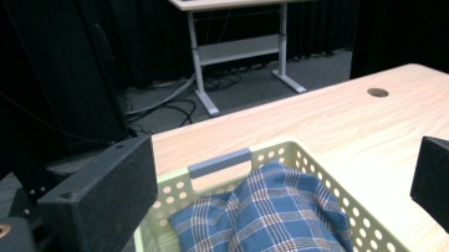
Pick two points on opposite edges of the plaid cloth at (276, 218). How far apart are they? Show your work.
Real span: about 19.6 cm
Opposite edges: (171, 218), (347, 218)
Apparent span = 347 - 171 = 176 px
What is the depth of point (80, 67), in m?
1.342
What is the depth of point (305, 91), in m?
2.165
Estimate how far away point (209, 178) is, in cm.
43.1
